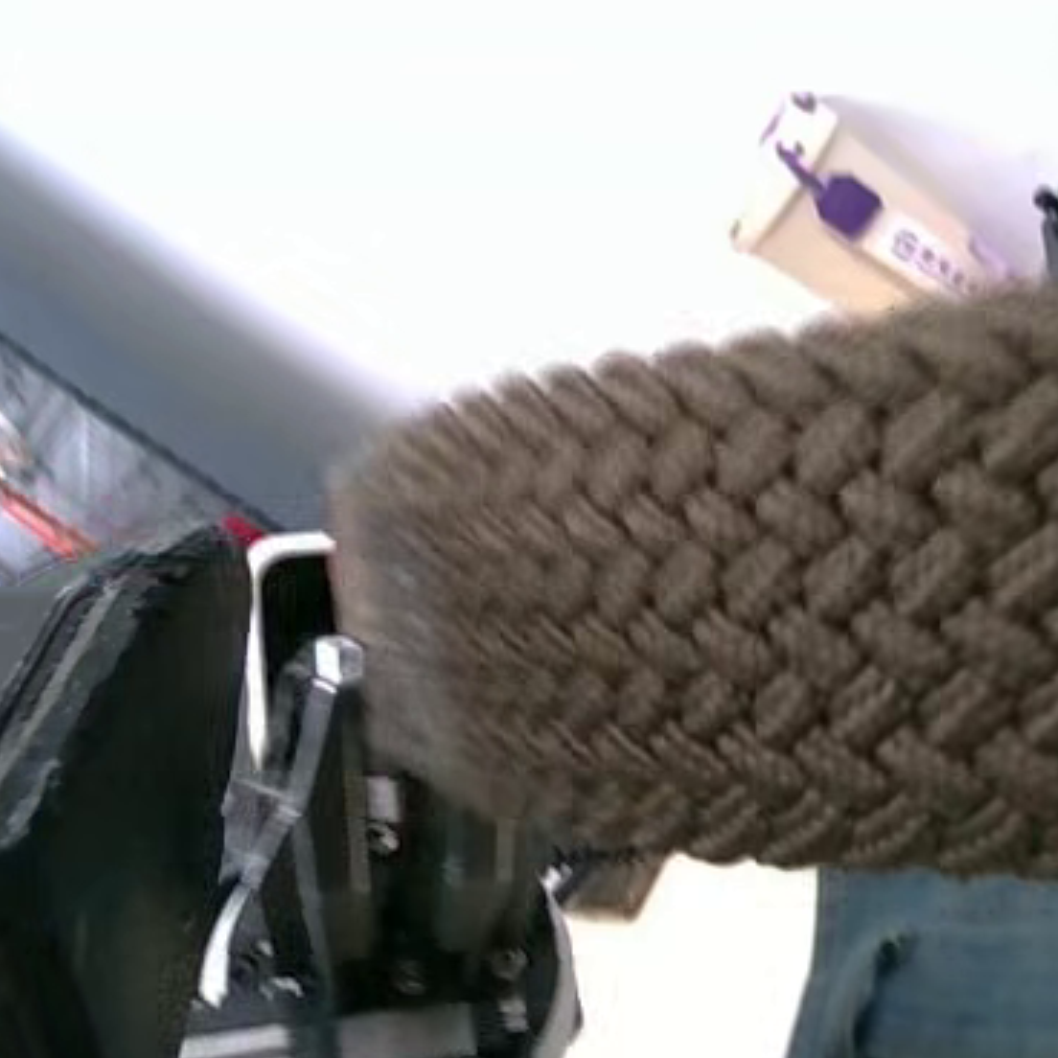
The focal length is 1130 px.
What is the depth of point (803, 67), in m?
0.640
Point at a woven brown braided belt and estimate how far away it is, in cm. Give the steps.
Position in the image: (633, 556)
Edge pixels: (912, 311), (912, 863)
Size in pixels = 863 - 311 = 552 px
Real size ≈ 2.7 cm
Distance from the camera = focal length × real size / size in pixels = 1130 × 2.7 / 552 = 5.5 cm
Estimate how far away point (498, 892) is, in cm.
16.7
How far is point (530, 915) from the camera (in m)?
0.179
